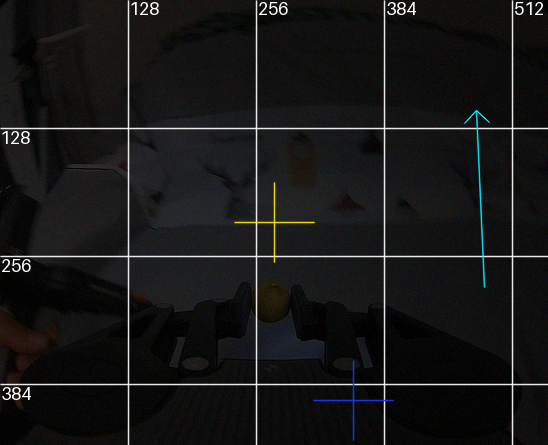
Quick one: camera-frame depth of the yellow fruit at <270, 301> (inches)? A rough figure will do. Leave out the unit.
5
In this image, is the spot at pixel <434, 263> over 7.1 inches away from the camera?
Yep
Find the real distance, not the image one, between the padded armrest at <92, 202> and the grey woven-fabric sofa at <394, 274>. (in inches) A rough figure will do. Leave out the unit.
22
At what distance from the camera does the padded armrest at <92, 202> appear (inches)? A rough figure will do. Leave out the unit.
16
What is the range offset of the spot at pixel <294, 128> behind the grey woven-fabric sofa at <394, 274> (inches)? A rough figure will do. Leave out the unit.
7
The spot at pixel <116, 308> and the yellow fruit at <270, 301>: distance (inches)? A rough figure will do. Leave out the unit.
6
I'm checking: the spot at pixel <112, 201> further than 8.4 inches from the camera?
Yep
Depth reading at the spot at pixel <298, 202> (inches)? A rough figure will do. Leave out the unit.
23
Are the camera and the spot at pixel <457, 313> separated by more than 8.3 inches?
Yep
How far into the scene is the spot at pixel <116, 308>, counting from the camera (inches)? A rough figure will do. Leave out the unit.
8
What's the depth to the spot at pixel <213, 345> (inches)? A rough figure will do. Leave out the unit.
3
